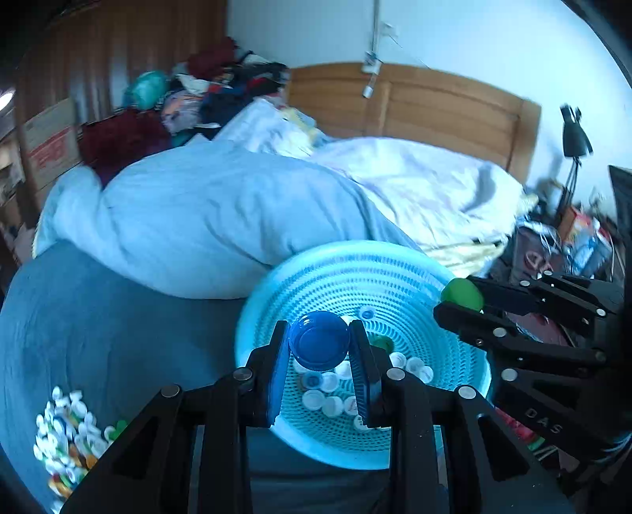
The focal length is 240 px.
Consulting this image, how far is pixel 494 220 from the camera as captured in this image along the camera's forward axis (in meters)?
0.52

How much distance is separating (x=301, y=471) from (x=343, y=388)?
14.7 cm

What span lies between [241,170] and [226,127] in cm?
65.5

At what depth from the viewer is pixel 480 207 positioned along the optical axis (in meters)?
0.55

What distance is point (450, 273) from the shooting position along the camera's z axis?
36.6 centimetres

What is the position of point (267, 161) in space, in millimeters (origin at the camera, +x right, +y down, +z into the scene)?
(-173, -376, 791)

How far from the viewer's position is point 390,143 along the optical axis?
77.2 cm

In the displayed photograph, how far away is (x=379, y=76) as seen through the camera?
35.47 inches

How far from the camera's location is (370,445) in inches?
9.02

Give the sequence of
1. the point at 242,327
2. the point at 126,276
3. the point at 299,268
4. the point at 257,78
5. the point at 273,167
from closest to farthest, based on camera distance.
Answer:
the point at 242,327 → the point at 299,268 → the point at 126,276 → the point at 273,167 → the point at 257,78

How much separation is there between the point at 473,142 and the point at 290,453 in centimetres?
122.9

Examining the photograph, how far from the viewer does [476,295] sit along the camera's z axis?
122 mm

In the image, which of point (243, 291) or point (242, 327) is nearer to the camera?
point (242, 327)

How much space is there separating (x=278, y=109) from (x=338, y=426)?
1434 millimetres

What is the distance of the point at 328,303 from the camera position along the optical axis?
433 millimetres

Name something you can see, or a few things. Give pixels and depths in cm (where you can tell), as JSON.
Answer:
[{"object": "wooden headboard", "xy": [435, 107], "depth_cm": 83.4}, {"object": "blue sheet", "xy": [99, 336]}, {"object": "green cap", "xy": [462, 295], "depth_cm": 12.6}, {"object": "light-blue perforated basket", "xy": [395, 273], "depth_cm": 41.9}, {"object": "blue bottle cap", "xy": [318, 341], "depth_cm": 10.9}, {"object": "cluttered bedside", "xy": [573, 245]}]

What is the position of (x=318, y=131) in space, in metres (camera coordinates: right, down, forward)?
(0.012, -0.599, 0.949)

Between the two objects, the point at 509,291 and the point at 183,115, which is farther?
the point at 183,115
